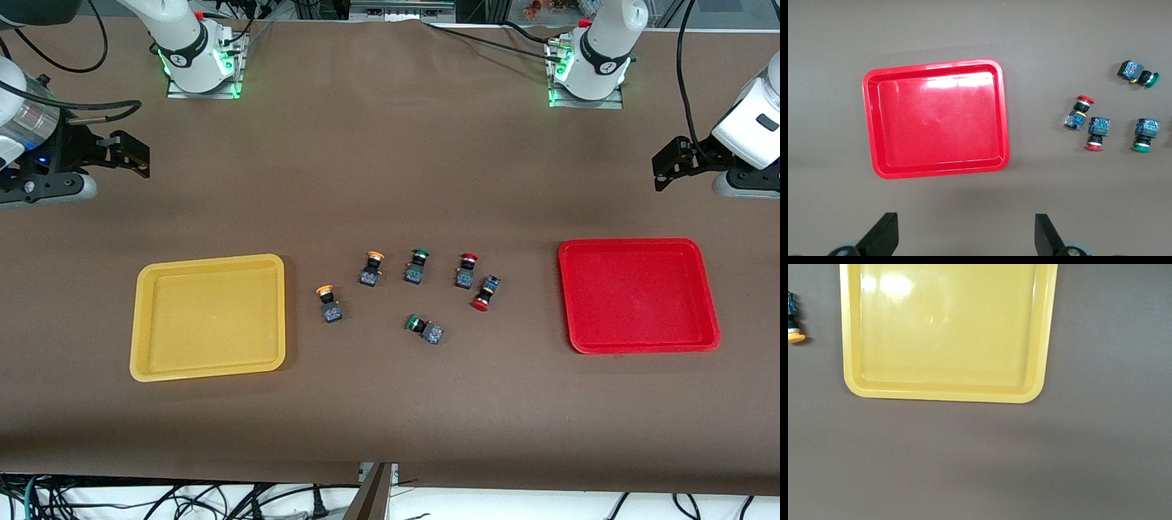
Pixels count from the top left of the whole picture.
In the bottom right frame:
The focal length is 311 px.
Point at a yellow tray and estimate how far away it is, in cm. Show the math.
Pixel: (947, 392)
Edge pixels: (842, 316), (1051, 316)
Size in pixels = 1051 - 842 = 209 px
Physical size ~ 33.6 cm
Distance from the camera = focal length * physical size / size in pixels = 311 * 33.6 / 209 = 50.0 cm
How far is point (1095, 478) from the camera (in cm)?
58.0
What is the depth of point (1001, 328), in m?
0.519
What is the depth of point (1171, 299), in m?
0.498
